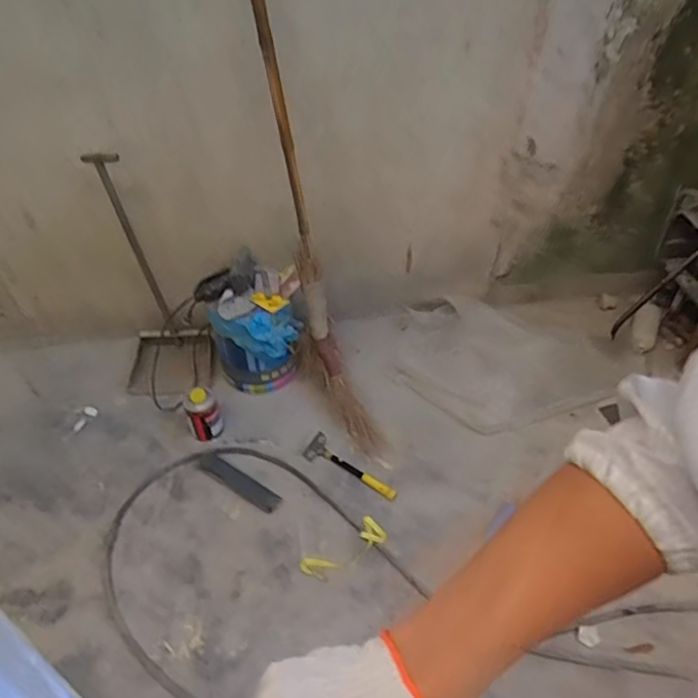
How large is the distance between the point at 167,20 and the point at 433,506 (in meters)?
1.43

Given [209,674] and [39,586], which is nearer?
[209,674]

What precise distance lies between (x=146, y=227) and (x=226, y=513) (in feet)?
2.95

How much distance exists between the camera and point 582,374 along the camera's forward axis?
1945mm

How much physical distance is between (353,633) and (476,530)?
1.469ft

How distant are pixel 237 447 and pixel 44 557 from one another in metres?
0.58

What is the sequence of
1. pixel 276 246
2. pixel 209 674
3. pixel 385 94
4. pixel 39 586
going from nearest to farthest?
pixel 209 674
pixel 39 586
pixel 385 94
pixel 276 246

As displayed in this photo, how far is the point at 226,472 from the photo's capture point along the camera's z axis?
170.5 cm

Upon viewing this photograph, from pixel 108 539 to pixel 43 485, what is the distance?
0.30m

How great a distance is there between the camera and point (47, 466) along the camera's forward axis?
5.760ft

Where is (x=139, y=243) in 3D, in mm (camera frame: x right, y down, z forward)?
(-657, -329, 1857)

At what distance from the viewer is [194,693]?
52.01 inches

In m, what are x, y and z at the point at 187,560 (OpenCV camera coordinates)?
(-0.421, 0.552, 1.546)

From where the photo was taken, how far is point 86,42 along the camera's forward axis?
4.787ft

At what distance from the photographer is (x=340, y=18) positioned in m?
1.49

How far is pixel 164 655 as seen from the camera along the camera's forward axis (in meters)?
1.38

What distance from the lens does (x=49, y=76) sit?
1505mm

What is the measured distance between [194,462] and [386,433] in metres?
0.57

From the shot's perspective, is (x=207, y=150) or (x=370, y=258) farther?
(x=370, y=258)

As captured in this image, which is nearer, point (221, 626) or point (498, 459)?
point (221, 626)

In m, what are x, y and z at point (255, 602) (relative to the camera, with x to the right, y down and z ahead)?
(-0.234, 0.630, 1.477)

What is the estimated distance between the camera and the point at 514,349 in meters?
1.99

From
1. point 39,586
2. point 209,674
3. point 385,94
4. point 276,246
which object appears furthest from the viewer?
point 276,246
